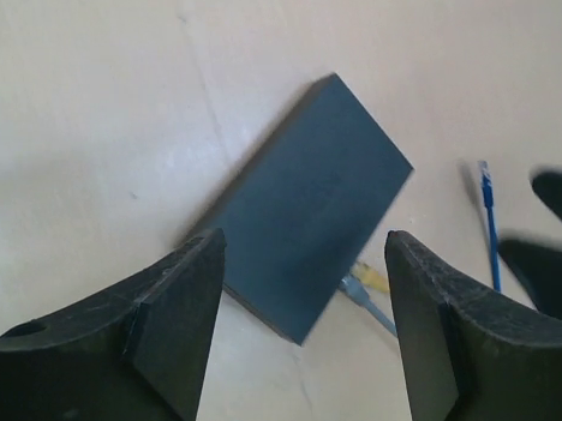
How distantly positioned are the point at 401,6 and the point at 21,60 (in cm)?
28.6

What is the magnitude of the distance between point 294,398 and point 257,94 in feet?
0.690

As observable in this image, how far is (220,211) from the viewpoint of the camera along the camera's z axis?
11.05 inches

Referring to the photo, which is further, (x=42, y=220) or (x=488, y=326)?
(x=42, y=220)

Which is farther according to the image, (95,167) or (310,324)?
(310,324)

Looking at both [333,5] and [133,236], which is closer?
[133,236]

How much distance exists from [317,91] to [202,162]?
0.297 ft

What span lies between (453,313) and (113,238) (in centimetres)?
23.1

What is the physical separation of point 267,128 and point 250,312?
0.123 meters

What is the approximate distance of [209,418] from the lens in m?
0.301

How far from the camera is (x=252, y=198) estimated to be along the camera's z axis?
28.9 centimetres

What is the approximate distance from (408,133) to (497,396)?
347 mm

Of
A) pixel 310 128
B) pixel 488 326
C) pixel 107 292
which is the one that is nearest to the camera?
pixel 488 326

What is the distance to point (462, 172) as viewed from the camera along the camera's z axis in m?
0.416

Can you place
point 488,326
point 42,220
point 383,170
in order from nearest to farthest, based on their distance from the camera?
point 488,326, point 42,220, point 383,170

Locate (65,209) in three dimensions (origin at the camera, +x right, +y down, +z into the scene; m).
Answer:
(-0.115, -0.001, 0.263)

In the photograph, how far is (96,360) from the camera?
0.070 metres

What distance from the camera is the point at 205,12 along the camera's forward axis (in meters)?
0.300

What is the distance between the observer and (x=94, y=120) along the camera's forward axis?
26.9 cm

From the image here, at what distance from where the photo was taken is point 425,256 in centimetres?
11.4

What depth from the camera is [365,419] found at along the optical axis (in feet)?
1.176

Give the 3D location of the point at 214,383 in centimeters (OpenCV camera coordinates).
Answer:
(-4.1, 10.8, 30.3)

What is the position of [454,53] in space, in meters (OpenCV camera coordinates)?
(0.160, -0.145, 0.412)
